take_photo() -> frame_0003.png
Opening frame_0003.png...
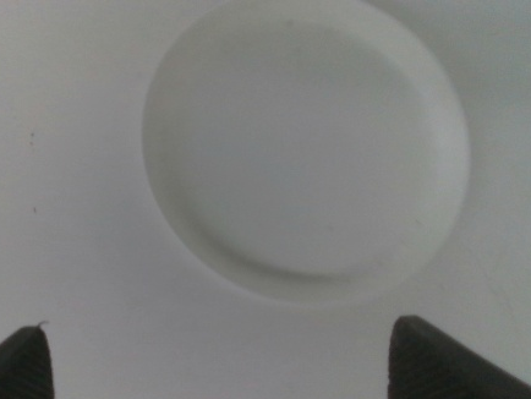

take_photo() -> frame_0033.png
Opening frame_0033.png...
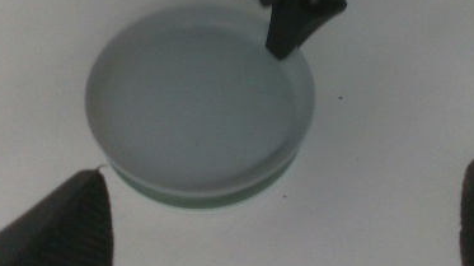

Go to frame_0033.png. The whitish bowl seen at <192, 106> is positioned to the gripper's left.
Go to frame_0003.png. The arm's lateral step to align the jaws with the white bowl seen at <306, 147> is 59 mm to the right.
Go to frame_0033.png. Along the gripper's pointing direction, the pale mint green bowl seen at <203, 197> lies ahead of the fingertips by 303 mm.
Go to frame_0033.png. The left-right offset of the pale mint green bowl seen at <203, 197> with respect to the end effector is 55 mm to the left.
